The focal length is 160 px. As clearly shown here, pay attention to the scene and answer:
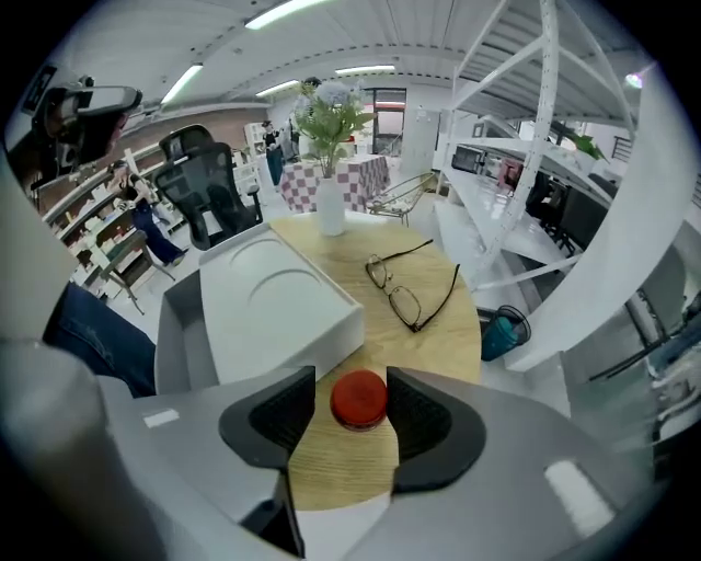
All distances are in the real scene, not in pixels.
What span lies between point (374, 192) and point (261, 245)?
1.420m

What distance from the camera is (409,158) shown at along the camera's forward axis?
3.853m

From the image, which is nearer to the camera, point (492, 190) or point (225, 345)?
point (225, 345)

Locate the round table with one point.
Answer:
[438,318]

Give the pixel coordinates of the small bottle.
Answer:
(359, 398)

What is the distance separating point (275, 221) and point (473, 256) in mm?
1520

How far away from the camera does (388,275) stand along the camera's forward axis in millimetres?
278

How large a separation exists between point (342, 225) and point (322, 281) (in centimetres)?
23.0

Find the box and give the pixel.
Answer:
[319,335]

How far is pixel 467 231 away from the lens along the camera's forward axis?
1530 millimetres

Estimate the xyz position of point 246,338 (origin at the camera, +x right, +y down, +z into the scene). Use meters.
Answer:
(-0.094, 0.048, 0.132)

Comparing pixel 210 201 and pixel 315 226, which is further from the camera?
pixel 210 201

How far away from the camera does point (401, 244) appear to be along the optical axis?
337mm

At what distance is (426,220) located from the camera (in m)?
2.026

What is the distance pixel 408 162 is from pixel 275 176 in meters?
3.589

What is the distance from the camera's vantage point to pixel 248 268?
0.647 ft

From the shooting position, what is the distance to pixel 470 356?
0.589ft

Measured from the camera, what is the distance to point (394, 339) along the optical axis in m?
0.204

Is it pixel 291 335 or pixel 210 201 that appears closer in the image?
pixel 291 335

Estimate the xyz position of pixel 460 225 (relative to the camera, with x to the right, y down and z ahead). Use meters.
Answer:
(1.257, -0.690, 1.627)
